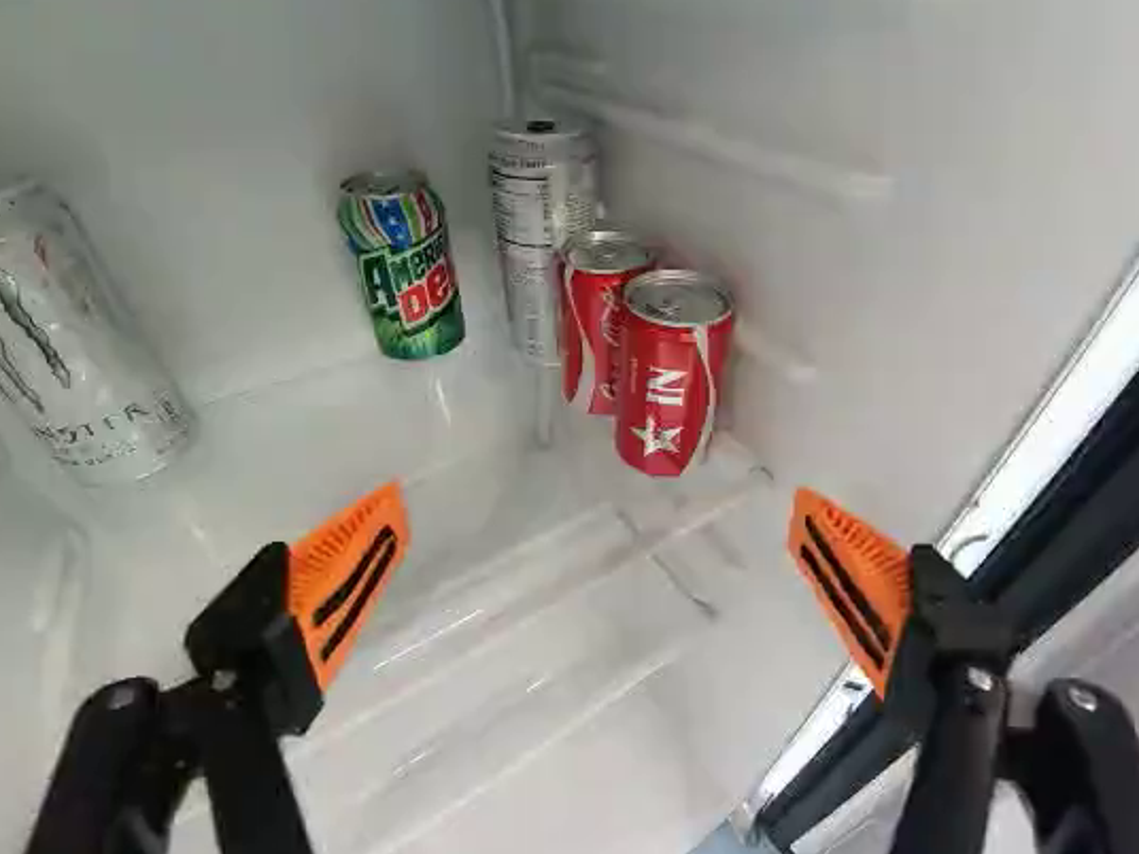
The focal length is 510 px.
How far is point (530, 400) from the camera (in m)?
0.494
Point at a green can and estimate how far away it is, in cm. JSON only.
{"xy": [404, 266], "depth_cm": 32.2}
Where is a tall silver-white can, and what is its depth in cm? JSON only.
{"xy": [542, 228], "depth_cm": 30.1}
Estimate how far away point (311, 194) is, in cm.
32.4
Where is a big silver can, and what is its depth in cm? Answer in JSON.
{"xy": [45, 334], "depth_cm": 22.3}
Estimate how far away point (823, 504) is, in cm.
16.2
